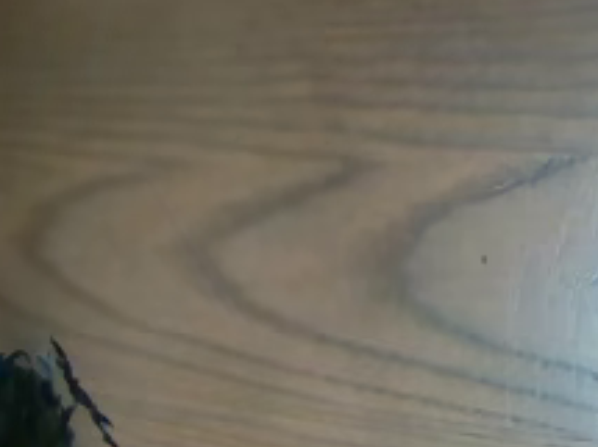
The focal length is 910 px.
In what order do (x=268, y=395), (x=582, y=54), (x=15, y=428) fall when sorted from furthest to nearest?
(x=268, y=395)
(x=582, y=54)
(x=15, y=428)

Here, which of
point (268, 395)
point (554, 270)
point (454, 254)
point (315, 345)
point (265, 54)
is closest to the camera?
point (554, 270)

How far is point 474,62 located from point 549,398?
11.7 cm

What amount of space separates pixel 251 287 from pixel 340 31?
0.116 meters

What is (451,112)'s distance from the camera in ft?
0.984

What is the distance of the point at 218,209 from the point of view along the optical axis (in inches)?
15.05

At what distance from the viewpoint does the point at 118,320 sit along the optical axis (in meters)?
0.442

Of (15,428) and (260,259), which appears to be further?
(260,259)

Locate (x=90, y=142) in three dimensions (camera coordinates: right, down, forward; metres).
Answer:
(-0.088, -0.037, 0.421)

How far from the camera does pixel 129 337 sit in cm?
44.0

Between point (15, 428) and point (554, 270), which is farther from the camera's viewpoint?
point (554, 270)

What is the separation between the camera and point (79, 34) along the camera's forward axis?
409 mm

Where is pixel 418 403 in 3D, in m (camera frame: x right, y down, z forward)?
(0.045, 0.067, 0.343)

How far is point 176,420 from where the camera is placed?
435mm

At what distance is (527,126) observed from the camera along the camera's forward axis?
0.930 feet

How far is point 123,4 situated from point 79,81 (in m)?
0.047

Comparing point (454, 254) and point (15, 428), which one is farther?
point (454, 254)

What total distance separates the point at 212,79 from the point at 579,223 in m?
0.160

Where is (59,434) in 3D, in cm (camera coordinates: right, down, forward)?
(-2.5, 2.3, 11.0)

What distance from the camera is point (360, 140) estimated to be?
0.327 m

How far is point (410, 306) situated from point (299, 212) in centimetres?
5.7

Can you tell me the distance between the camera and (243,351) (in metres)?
0.396

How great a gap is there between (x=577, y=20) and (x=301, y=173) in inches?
5.00
